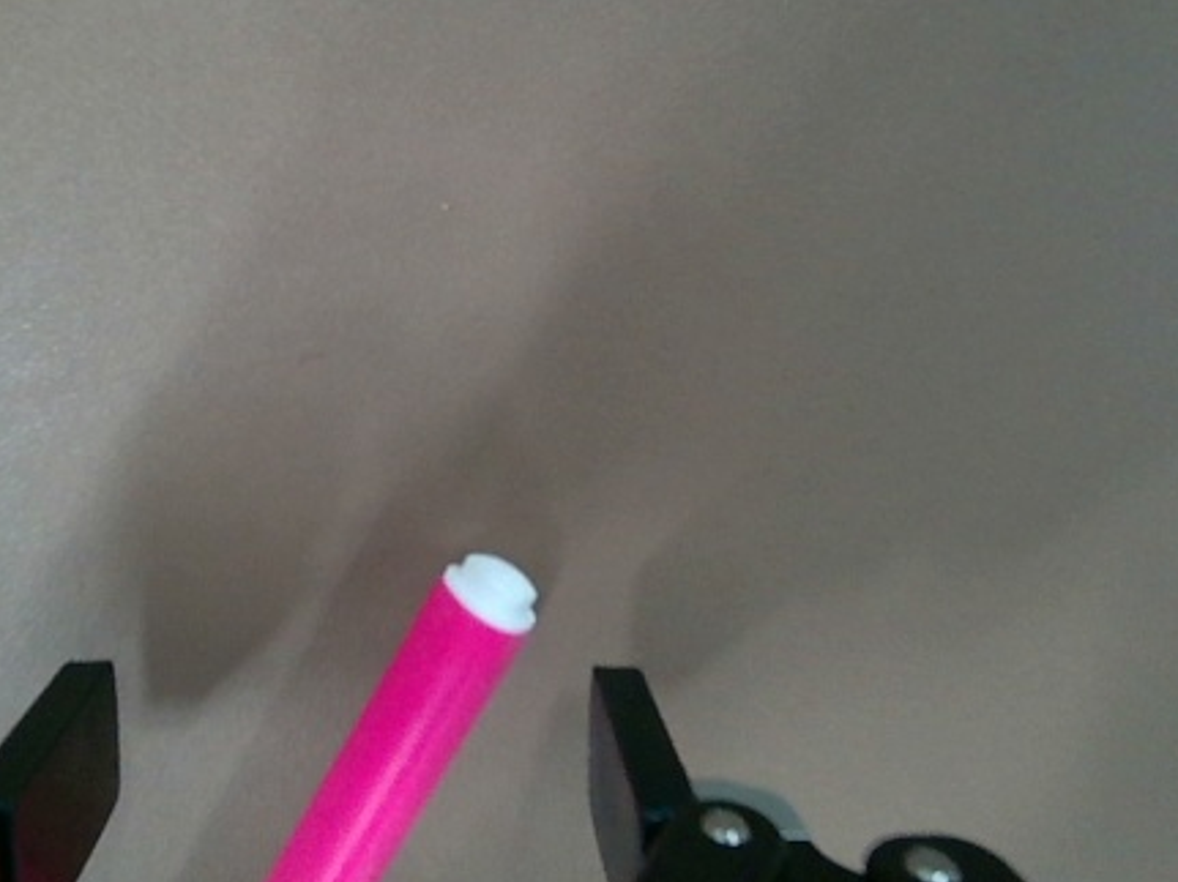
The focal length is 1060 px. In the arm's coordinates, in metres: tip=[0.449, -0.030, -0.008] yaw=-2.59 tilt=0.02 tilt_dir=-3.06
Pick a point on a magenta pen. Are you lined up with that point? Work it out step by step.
Magenta pen: pixel (466, 637)
Spot straight below the gripper: (363, 713)
Gap right in the image ≈ 0.016 m
Gap up in the image ≈ 0.016 m
Image right, in the arm's axes = (cos(yaw), sin(yaw)) = (cos(-2.59), sin(-2.59)) = (-0.852, -0.524)
Image up, in the arm's axes = (-sin(yaw), cos(yaw)) = (0.524, -0.852)
Move = gap right * image right + gap up * image up = 0.016 * (-0.852, -0.524) + 0.016 * (0.524, -0.852) = (-0.005, -0.022) m
New position = tip + move = (0.449, -0.030) + (-0.005, -0.022) = (0.444, -0.052) m
Length of the move = sqrt((-0.005)^2 + (-0.022)^2) = 0.023 m
Lined up (within 0.02 m)? 0.023 >= 0.02, so no
